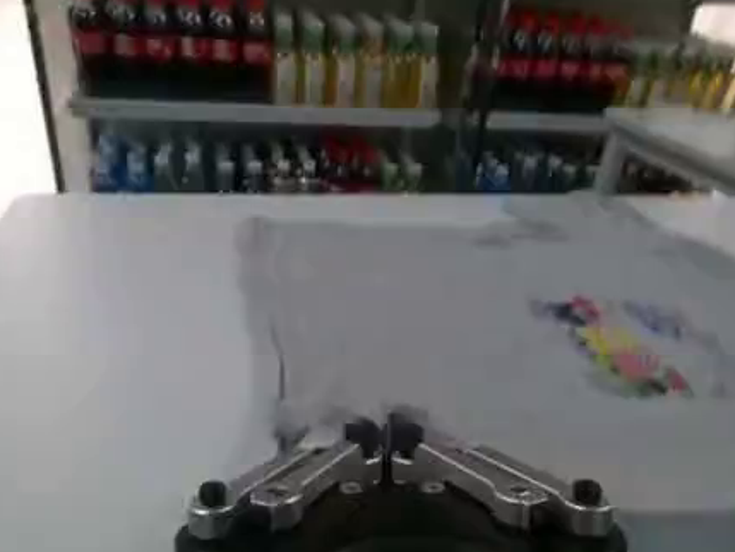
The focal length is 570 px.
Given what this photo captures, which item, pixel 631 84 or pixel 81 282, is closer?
pixel 81 282

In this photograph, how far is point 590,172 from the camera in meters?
1.667

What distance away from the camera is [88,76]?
1.258 m

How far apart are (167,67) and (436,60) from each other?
2.109ft

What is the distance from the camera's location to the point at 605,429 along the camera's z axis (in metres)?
0.392

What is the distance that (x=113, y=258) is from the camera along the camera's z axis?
532 millimetres

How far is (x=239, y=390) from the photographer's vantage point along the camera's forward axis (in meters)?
0.389

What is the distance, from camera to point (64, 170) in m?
1.261

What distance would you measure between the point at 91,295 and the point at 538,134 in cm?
156.9

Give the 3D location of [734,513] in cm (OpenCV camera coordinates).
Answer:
(22.0, 14.3, 34.0)

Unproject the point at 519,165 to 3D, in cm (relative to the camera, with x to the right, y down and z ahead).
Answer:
(42.8, -31.0, 161.8)

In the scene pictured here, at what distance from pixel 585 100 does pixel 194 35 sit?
1043mm

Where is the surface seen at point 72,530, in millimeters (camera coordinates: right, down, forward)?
(-152, 131, 281)

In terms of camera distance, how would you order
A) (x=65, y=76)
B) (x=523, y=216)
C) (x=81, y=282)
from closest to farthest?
1. (x=81, y=282)
2. (x=523, y=216)
3. (x=65, y=76)

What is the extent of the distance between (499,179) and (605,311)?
3.615ft

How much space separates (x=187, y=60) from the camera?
1272mm

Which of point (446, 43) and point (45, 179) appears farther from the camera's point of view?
point (45, 179)

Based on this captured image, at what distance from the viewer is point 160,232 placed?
0.588m

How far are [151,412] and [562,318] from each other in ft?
1.175

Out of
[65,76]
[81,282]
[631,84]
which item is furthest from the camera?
[631,84]

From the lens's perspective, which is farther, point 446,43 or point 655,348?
point 446,43

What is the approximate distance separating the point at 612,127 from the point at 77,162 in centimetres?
132.7

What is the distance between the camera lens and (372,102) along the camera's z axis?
4.663ft
